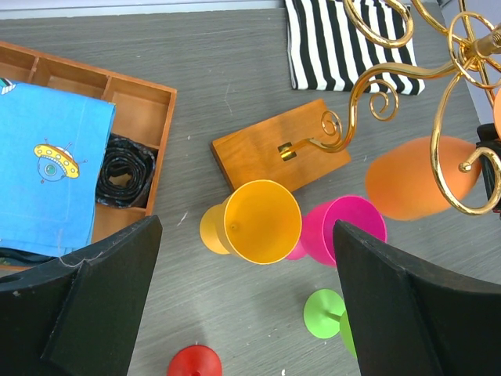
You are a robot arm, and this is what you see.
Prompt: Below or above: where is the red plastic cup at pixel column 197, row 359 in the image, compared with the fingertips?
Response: The red plastic cup at pixel column 197, row 359 appears below the fingertips in the image.

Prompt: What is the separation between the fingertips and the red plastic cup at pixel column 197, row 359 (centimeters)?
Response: It's 34.3 cm.

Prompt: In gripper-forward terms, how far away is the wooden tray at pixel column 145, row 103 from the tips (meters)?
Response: 0.300 m ahead.

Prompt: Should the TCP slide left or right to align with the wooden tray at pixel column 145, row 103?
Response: I'm going with left.

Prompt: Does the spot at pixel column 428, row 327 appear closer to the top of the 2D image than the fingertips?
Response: No.

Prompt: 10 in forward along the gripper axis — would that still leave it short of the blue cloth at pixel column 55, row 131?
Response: no

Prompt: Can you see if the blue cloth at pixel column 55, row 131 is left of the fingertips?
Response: yes

